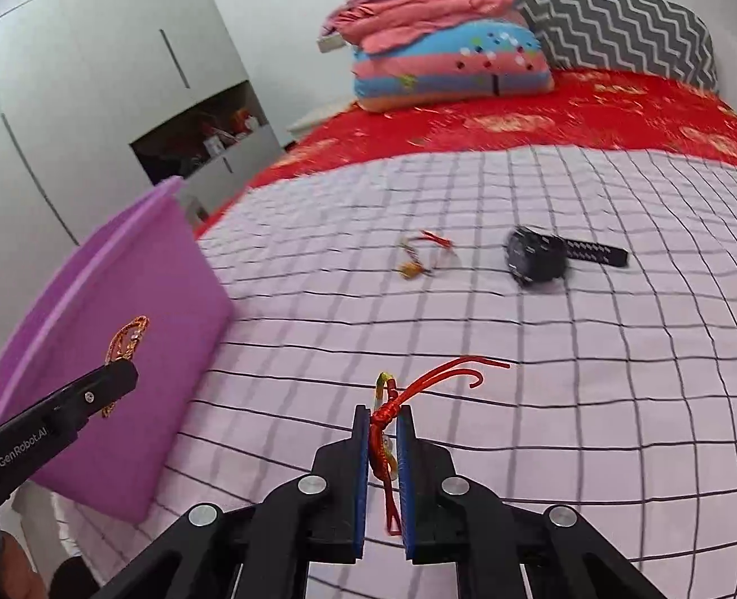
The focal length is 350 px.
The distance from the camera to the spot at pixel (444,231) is 0.415 m.
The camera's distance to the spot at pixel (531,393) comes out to 0.231 m.
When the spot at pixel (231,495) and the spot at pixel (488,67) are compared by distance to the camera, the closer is the spot at pixel (231,495).
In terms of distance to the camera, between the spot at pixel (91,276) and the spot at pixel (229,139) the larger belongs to the spot at pixel (229,139).
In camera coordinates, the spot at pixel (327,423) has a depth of 0.266 m.
